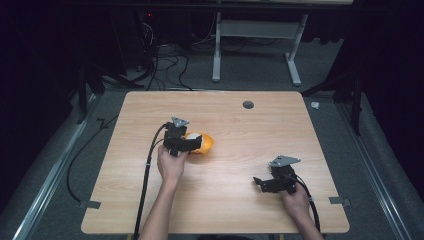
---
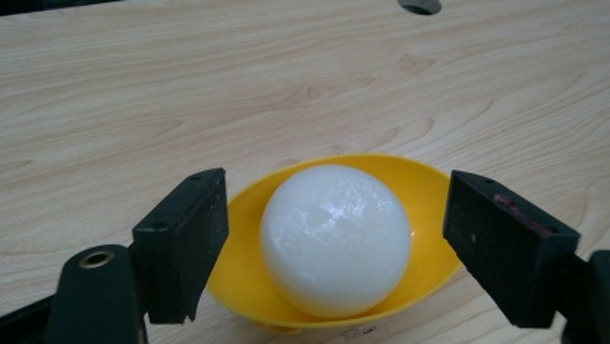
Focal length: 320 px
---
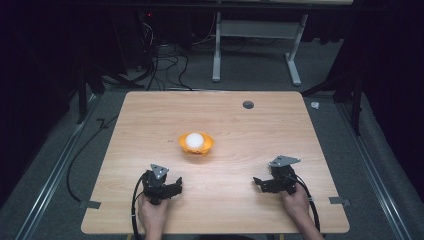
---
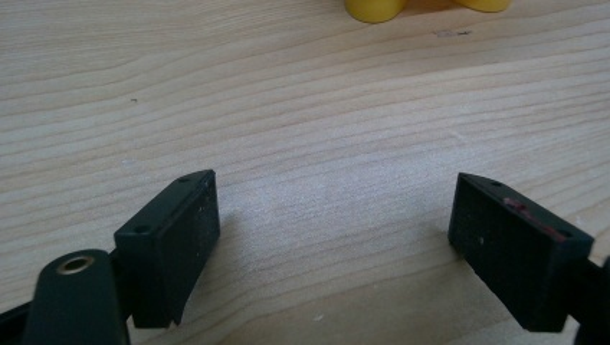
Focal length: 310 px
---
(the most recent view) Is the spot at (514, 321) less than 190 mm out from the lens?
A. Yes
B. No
A
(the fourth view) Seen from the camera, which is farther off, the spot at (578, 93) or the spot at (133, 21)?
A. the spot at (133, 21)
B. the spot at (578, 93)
A
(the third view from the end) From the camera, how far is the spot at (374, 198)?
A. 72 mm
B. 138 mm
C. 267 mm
B
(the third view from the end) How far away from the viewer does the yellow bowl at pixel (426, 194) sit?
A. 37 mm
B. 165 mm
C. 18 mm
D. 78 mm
B
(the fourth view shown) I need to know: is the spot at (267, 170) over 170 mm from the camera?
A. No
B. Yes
A
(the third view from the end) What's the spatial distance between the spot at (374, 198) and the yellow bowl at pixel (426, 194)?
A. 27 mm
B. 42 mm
B
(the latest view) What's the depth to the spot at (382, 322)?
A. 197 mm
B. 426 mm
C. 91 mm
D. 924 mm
C
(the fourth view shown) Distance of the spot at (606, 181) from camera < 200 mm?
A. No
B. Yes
B
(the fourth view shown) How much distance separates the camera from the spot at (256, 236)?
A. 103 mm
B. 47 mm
A
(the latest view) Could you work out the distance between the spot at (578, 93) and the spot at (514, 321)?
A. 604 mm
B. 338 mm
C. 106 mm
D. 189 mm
C
